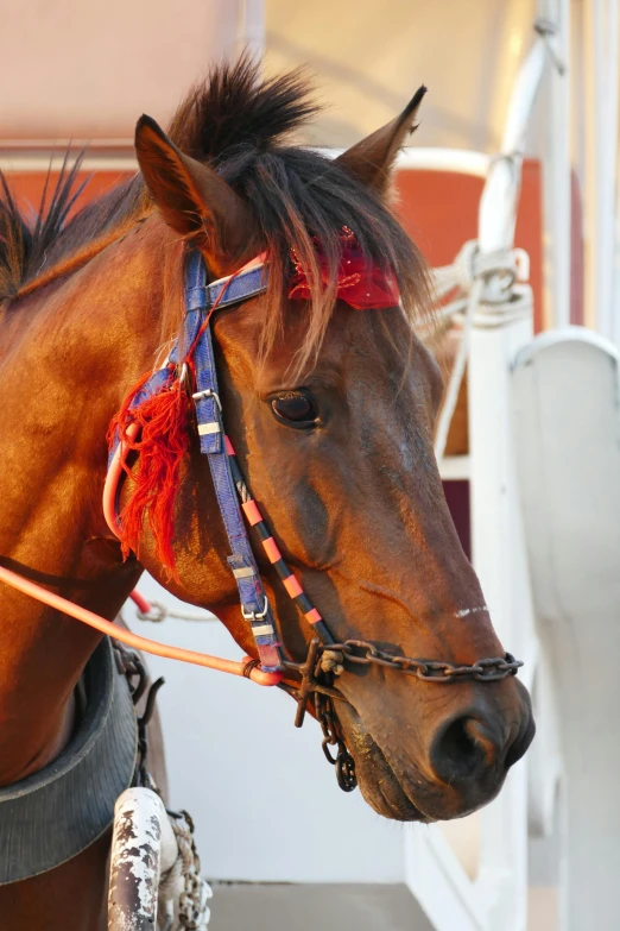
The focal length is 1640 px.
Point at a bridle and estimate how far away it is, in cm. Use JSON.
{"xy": [248, 509], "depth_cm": 130.2}
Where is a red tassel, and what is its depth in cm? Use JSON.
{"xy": [155, 466], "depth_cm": 132.9}
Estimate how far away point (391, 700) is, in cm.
125.8
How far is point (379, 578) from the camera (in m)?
1.268
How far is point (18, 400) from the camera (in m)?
1.439
